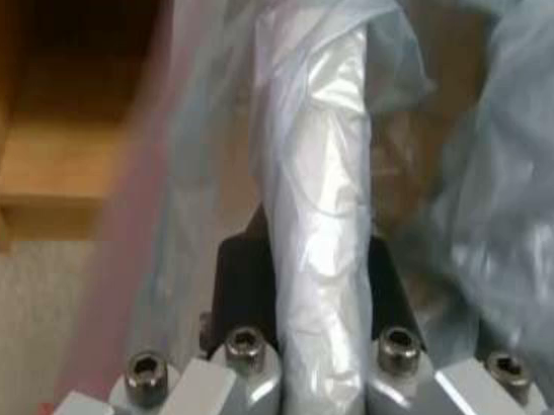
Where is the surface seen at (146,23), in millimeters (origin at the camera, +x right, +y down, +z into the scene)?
(-176, -185, 658)

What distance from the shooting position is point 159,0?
0.696 m

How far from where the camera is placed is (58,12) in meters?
0.630

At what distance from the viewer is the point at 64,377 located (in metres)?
0.457

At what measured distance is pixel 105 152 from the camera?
20.69 inches

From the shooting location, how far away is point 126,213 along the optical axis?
1.823 ft

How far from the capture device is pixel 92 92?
566 mm

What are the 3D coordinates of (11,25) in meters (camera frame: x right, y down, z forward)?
(-0.282, -0.145, 0.511)

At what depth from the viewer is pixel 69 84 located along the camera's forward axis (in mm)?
566

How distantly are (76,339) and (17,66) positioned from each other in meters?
0.241

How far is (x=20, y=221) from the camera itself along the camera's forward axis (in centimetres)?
50.7

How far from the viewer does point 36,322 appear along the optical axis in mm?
480

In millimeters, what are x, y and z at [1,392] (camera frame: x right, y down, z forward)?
(-255, 128, 440)
